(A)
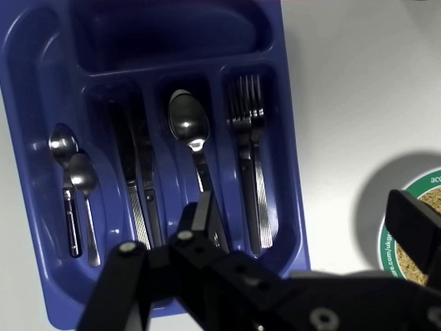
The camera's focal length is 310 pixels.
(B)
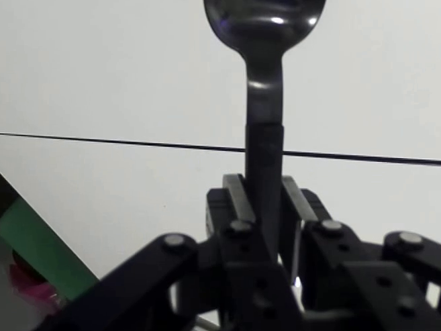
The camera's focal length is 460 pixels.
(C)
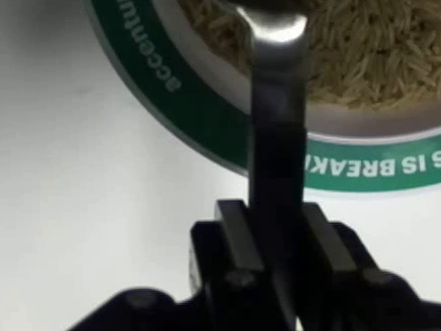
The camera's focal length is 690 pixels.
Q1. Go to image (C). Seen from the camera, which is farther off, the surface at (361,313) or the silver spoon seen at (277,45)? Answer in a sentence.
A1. The silver spoon seen at (277,45) is more distant.

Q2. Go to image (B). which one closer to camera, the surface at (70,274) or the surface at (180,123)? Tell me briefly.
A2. The surface at (180,123), I think.

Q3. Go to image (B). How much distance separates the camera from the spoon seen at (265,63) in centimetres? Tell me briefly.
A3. Around 15.0cm.

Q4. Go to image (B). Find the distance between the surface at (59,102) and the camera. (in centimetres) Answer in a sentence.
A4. It's 47.3cm away.

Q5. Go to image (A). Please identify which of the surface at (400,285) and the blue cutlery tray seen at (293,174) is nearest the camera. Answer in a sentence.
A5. That's the surface at (400,285).

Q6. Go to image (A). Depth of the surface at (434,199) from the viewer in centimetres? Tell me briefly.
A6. Maybe 33.6cm.

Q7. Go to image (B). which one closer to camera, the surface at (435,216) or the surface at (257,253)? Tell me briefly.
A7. The surface at (257,253), by the look of it.

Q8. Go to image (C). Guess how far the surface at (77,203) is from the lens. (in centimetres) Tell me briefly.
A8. Somewhere near 26.5cm.

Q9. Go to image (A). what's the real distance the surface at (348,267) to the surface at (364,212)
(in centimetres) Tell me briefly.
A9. Approximately 7.1cm.

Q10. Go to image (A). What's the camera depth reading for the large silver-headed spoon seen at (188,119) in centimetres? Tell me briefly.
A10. Approximately 34.2cm.

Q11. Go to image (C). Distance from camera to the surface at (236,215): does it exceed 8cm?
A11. Yes.

